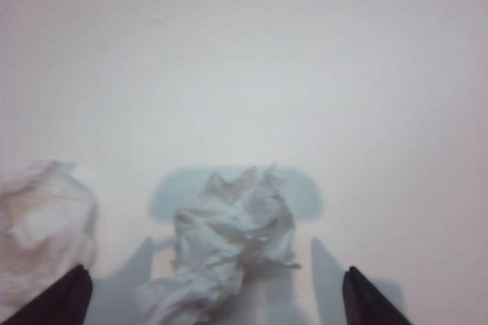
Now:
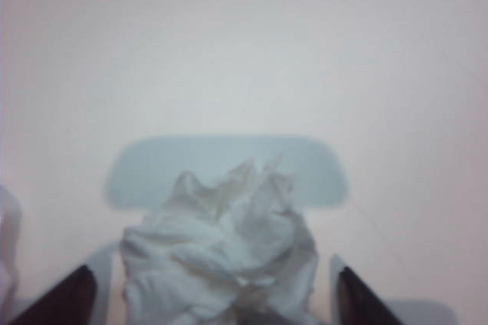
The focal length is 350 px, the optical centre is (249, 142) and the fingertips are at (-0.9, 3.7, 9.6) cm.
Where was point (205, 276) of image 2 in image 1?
[226, 235]
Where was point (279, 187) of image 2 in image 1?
[272, 182]
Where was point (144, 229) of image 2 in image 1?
[190, 207]
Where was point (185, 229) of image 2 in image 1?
[214, 207]
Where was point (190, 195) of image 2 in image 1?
[217, 187]
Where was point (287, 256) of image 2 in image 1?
[275, 224]
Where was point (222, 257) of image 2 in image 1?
[236, 222]
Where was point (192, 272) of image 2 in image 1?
[218, 233]
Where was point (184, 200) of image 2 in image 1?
[213, 190]
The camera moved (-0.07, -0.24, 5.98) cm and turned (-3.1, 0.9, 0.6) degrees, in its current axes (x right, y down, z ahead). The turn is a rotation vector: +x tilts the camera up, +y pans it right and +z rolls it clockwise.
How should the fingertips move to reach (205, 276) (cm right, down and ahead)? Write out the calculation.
Same point in image 1: (226, 235)
Lens distortion: small
With the camera's turn undone = (226, 235) rotated by (3.1, -0.9, -0.6) degrees = (222, 215)
Disparity in y = 215 - 276 = -61 px
Pixels from centre = 215 - 142 = 73 px
Depth = (focal length * move down - pixels from centre * move ahead) / disparity = (350 * (-0.24) - 73 * 5.98) / (-61) = (-84 - 436.54) / (-61) = -520.54 / (-61) = 8.5 cm
Right of the camera = (x - centre x) * depth / focal length = (205 - 249) * 8.5 / 350 = -1.1 cm
Down from the camera = (y - centre y) * depth / focal length = (276 - 142) * 8.5 / 350 = 3.3 cm
Offset = (right, down, depth) - fingertips = (-1.1, 3.3, 8.5) - (-0.9, 3.7, 9.6) = (-0.2, -0.4, -1.1) cm
Between the fingers? yes
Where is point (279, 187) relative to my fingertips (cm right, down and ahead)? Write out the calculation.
Same point in image 1: (272, 182)
Lens distortion: small
With the camera's turn undone = (272, 182) rotated by (3.1, -0.9, -0.6) degrees = (267, 163)
Disparity in y = 163 - 187 = -24 px
Pixels from centre = 163 - 142 = 21 px
Depth = (focal length * move down - pixels from centre * move ahead) / disparity = (350 * (-0.24) - 21 * 5.98) / (-24) = (-84 - 125.58) / (-24) = -209.58 / (-24) = 8.7 cm
Right of the camera = (x - centre x) * depth / focal length = (279 - 249) * 8.7 / 350 = 0.7 cm
Down from the camera = (y - centre y) * depth / focal length = (187 - 142) * 8.7 / 350 = 1.1 cm
Offset = (right, down, depth) - fingertips = (0.7, 1.1, 8.7) - (-0.9, 3.7, 9.6) = (1.6, -2.6, -0.9) cm
Between the fingers? no
